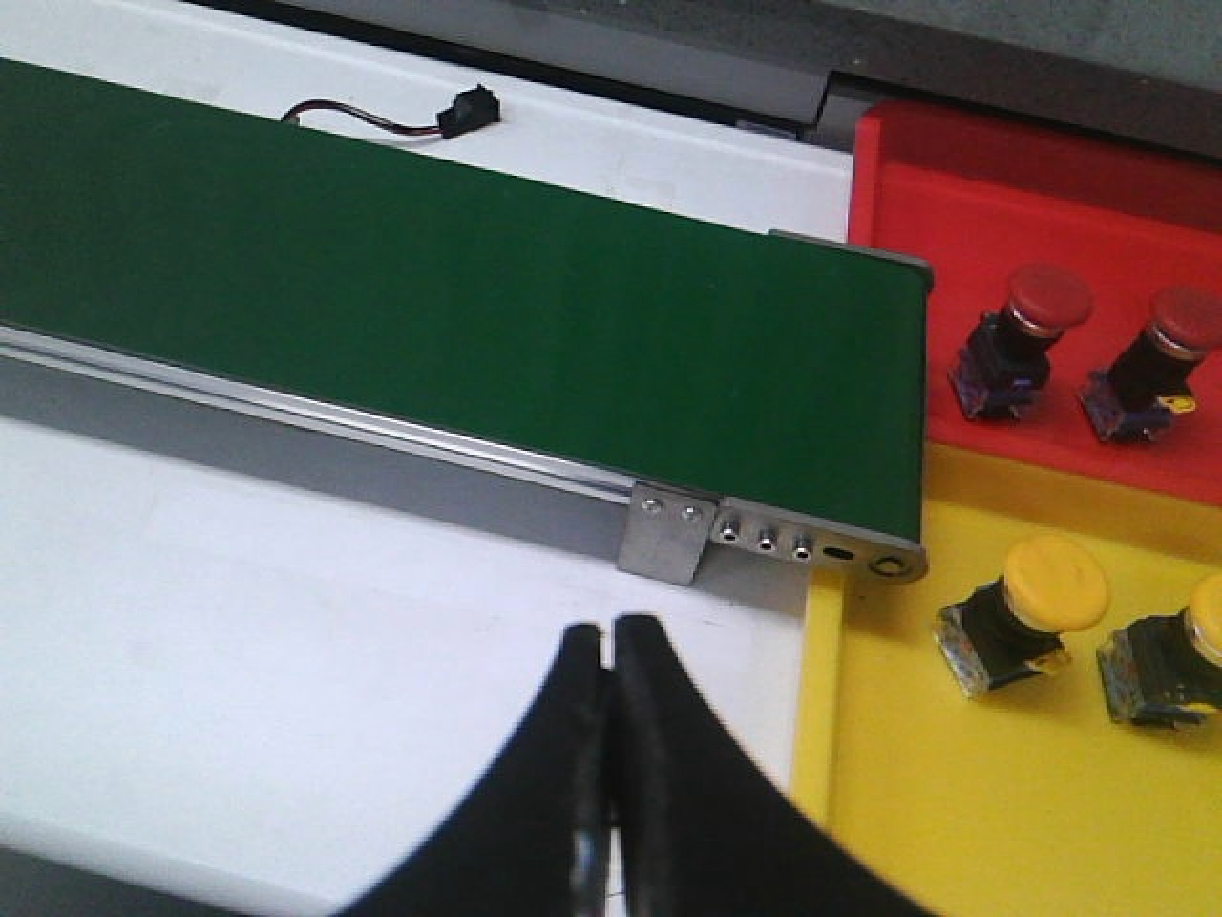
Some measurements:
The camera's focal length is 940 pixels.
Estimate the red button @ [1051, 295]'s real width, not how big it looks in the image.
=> 34 millimetres
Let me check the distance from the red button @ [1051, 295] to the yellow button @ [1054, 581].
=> 146 millimetres
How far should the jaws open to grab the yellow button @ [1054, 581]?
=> 36 millimetres
